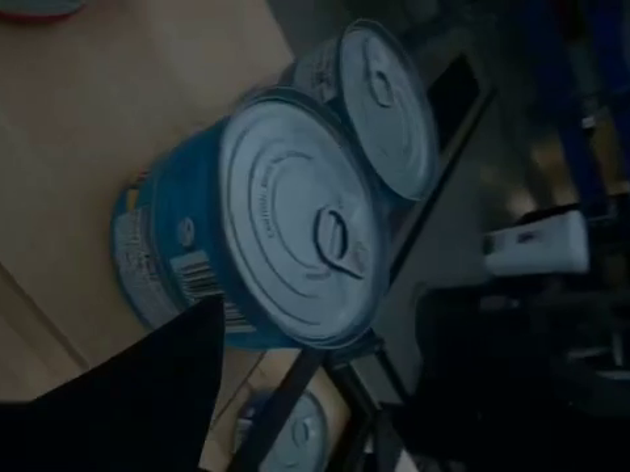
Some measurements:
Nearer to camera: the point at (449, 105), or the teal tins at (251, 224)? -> The teal tins at (251, 224) sits closer.
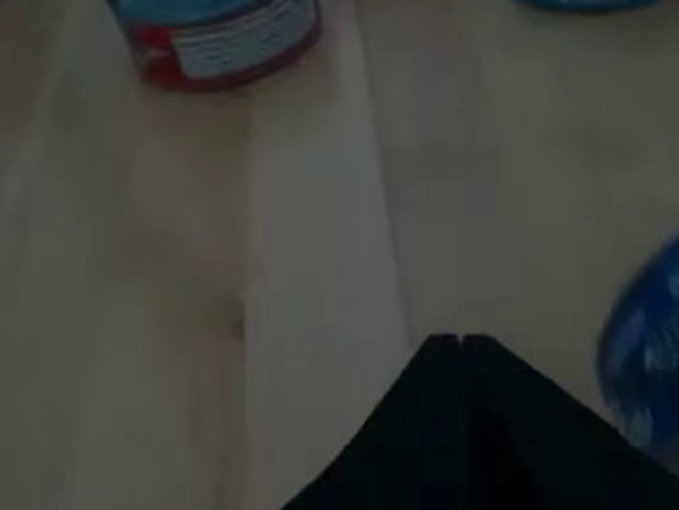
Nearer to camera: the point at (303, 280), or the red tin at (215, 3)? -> The point at (303, 280) sits closer.
